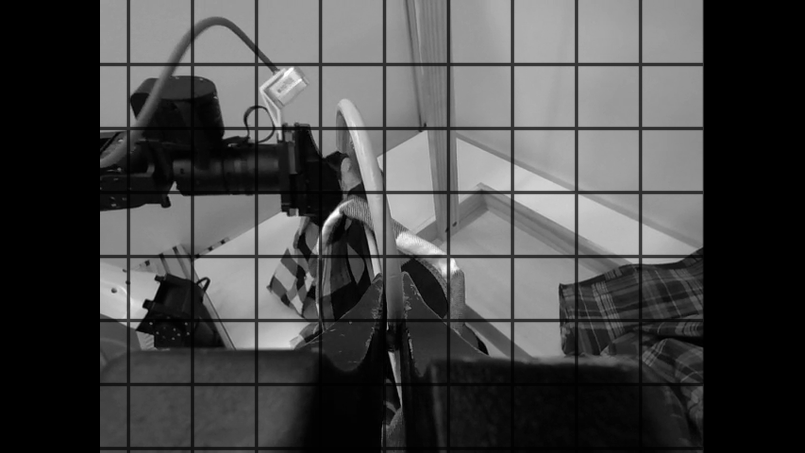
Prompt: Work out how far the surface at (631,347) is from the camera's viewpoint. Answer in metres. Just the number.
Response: 0.491

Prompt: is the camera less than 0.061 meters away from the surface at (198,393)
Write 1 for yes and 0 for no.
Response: 1

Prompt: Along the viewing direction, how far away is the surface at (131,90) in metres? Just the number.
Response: 0.636

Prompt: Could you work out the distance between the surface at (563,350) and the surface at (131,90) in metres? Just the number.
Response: 0.828

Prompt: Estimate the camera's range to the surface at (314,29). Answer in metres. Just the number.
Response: 0.781

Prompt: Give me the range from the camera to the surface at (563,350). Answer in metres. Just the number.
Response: 0.536

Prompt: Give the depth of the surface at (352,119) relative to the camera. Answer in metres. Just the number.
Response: 0.111

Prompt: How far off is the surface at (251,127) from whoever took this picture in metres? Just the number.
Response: 0.797

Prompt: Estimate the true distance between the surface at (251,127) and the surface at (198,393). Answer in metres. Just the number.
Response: 0.859

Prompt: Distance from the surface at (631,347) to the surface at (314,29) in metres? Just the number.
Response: 0.818

